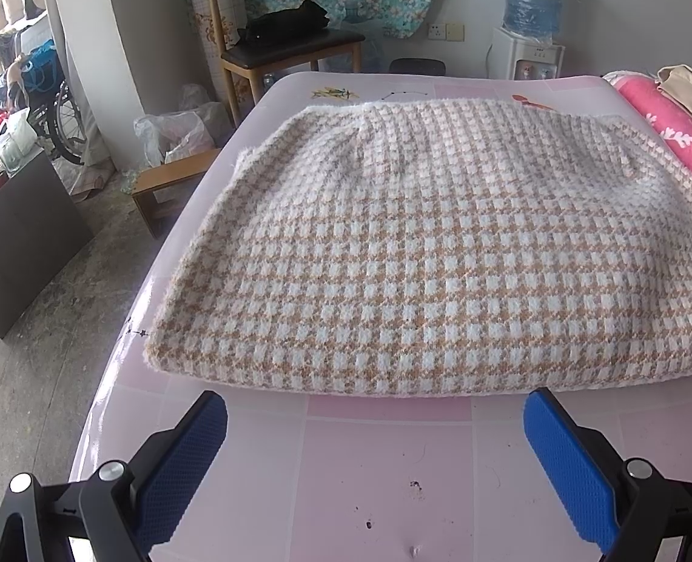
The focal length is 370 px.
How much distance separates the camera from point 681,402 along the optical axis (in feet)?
0.55

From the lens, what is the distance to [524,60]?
1261 millimetres

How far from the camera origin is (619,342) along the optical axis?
0.538 feet

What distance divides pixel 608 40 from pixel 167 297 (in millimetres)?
2125

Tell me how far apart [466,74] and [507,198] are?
5.710 ft

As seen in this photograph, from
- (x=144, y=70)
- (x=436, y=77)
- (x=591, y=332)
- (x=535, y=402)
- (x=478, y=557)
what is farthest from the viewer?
(x=144, y=70)

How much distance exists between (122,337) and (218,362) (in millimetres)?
123

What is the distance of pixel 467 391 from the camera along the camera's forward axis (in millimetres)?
182

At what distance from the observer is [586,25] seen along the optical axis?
1.21 m

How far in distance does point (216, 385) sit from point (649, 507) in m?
0.23

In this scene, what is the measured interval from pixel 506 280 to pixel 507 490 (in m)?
0.12

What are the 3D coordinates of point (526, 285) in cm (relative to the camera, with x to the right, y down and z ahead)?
(9.6, 0.2, 18.4)

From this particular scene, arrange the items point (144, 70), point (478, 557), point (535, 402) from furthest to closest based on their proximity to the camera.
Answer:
point (144, 70) > point (478, 557) > point (535, 402)

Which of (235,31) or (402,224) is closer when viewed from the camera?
(402,224)

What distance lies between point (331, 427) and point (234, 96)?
1.38 metres

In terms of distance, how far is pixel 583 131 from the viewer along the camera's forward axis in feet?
0.93

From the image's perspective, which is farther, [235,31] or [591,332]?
[235,31]

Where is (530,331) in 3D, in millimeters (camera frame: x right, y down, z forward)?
(94, 26, 174)

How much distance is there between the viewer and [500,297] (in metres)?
0.19

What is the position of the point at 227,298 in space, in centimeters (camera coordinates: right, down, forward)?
(-7.2, 1.0, 21.8)

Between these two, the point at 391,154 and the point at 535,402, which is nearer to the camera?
the point at 535,402

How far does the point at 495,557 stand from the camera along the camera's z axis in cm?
13.9

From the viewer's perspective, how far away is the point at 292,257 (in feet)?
0.75
